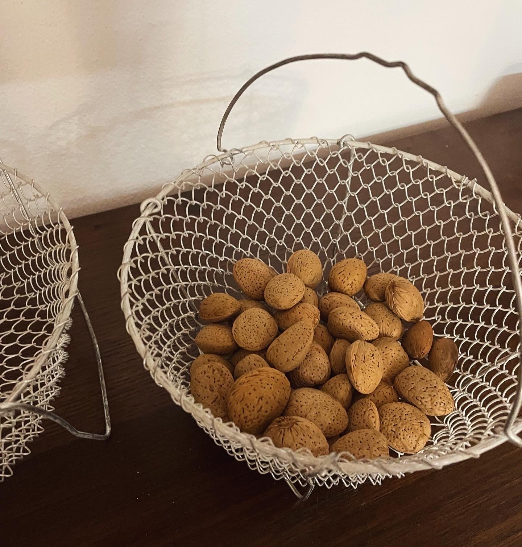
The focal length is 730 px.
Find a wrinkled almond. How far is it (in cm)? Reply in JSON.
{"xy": [425, 390], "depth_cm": 38.7}
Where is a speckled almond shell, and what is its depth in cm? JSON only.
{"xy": [257, 399], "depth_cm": 35.8}
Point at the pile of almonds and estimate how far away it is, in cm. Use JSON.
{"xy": [324, 359], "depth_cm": 40.1}
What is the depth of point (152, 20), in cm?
44.6
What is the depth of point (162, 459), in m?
0.413
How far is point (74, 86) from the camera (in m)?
0.460
